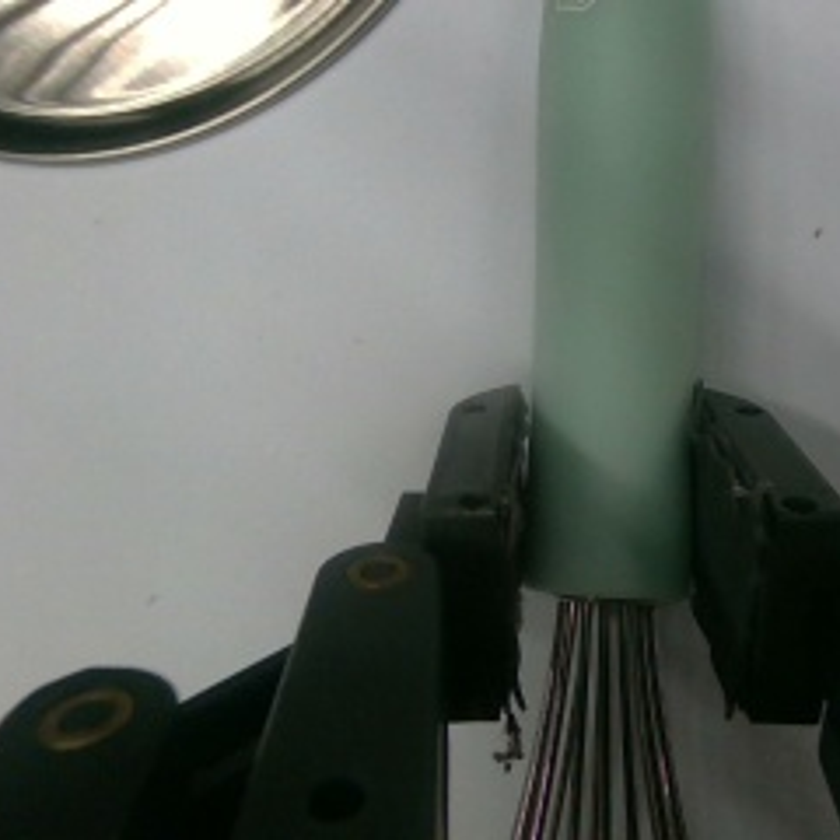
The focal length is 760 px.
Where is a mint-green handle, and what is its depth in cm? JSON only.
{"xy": [624, 61], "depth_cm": 8.9}
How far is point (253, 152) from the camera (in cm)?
13.2
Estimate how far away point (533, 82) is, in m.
0.13
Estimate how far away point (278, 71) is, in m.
0.13
